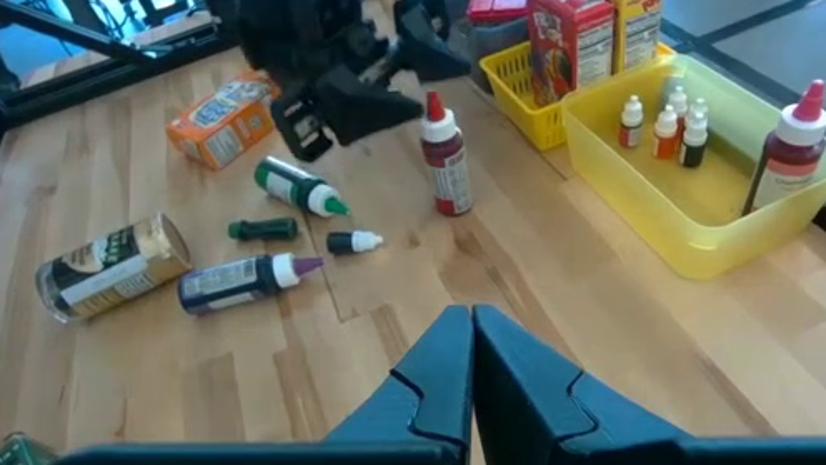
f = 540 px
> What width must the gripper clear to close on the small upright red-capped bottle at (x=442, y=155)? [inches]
Looks like 1.3 inches.
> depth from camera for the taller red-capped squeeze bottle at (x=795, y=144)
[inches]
Around 13.7 inches.
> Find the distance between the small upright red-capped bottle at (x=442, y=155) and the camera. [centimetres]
Roughly 43.1 centimetres from the viewpoint.
